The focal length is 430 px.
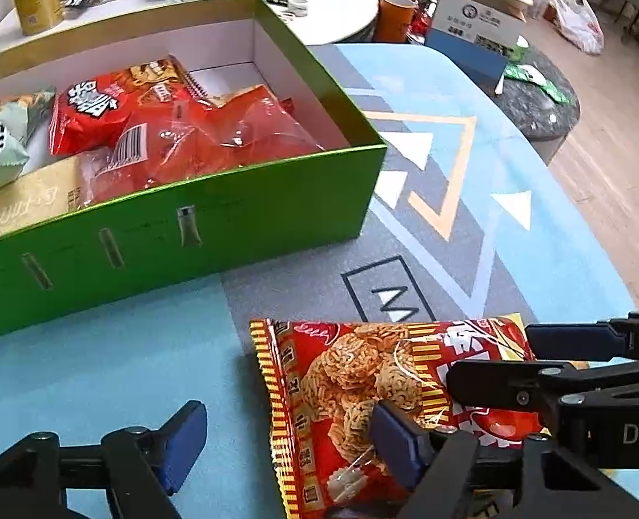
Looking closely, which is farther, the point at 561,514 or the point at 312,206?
the point at 312,206

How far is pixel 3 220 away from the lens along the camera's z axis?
7.39 inches

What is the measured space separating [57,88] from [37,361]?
22.2cm

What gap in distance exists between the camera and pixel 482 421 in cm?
15.0

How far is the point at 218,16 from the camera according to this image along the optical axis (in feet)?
0.957

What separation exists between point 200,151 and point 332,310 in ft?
0.333

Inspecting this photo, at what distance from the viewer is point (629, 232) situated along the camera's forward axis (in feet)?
3.711

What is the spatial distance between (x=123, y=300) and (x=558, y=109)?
35.60 inches

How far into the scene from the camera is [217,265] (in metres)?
0.216

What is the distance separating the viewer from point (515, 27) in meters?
0.550

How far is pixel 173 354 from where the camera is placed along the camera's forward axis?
0.192 m

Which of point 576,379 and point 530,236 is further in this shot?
point 530,236

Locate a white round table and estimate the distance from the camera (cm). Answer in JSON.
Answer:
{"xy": [333, 3], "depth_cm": 67.8}

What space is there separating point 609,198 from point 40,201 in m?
1.533

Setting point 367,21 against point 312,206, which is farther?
point 367,21

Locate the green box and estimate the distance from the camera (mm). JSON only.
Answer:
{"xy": [150, 248], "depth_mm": 183}

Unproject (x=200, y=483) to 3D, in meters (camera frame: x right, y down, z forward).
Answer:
(-0.050, 0.095, 0.160)

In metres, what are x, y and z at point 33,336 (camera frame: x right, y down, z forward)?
(-0.148, 0.036, 0.184)

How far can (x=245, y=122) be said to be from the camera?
191 millimetres
